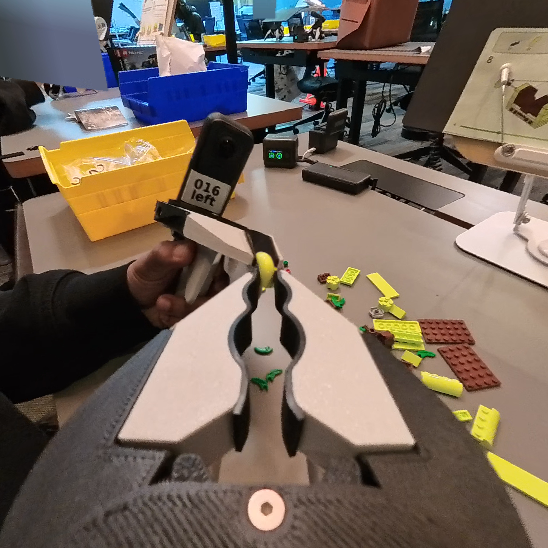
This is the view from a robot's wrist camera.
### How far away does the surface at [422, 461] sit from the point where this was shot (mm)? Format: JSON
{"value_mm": 58}

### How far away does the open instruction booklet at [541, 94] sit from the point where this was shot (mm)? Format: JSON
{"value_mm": 332}

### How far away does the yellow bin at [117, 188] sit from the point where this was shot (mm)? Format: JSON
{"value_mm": 465}

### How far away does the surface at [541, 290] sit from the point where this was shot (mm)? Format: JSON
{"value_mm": 374}

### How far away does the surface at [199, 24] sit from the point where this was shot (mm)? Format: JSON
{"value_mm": 4295}

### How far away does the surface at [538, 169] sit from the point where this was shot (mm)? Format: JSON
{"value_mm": 336}

